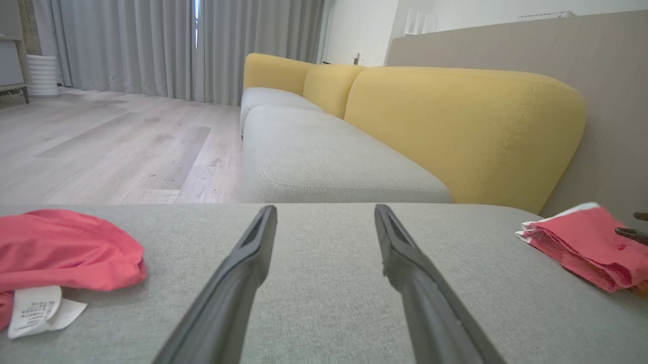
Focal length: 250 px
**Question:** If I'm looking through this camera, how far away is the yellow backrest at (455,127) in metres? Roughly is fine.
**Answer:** 0.8 meters.

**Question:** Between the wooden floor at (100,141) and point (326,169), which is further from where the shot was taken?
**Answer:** The wooden floor at (100,141).

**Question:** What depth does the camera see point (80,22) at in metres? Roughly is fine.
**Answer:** 2.4 meters.

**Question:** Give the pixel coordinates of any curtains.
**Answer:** (151,45)

